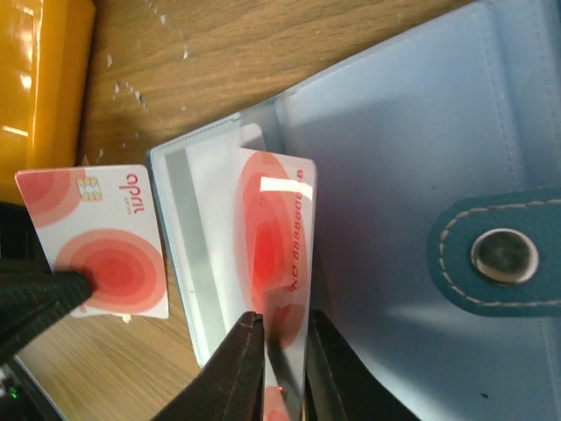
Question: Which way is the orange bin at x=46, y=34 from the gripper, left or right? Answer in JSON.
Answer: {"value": "left"}

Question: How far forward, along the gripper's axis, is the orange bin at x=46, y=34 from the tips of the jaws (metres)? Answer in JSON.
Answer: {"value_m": 0.098}

